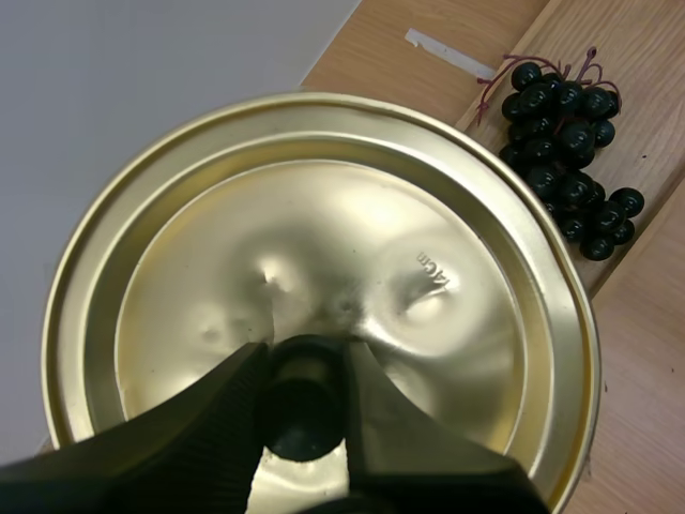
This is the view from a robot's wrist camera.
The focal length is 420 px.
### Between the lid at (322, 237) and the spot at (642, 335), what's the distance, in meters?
0.279 meters

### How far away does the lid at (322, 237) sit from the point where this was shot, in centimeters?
13.3 centimeters

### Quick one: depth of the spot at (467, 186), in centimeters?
12.4 centimeters

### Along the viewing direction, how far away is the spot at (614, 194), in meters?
0.280 meters

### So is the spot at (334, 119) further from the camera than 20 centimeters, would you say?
No

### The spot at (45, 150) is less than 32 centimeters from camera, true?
No

